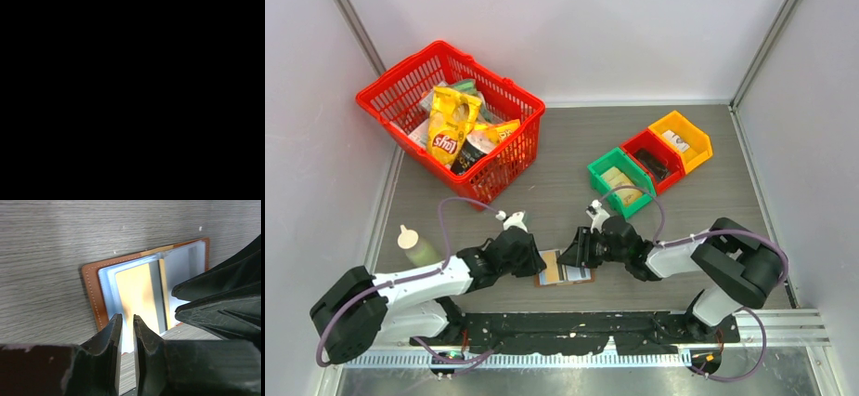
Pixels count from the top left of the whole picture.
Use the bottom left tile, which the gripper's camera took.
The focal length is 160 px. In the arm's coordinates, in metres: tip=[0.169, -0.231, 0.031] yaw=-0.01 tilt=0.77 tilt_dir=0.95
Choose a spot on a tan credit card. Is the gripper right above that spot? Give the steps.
Tan credit card: at (136, 287)
Going straight down, the gripper lands at: (122, 315)
Gap right in the image ≈ 0.016 m
Gap up in the image ≈ 0.026 m
Image right, in the arm's axes = (cos(yaw), sin(yaw)) = (cos(-0.01), sin(-0.01)) = (1.000, -0.010)
Image up, in the arm's axes = (-sin(yaw), cos(yaw)) = (0.010, 1.000)
Move = gap right × image right + gap up × image up = 0.016 × (1.000, -0.010) + 0.026 × (0.010, 1.000) = (0.016, 0.026) m
Goal = tip + move = (0.169, -0.231) + (0.016, 0.026) = (0.185, -0.205) m
Distance to move = √(0.016² + 0.026²) = 0.031 m
Lined up (within 0.02 m)? 0.031 ≥ 0.02, so no
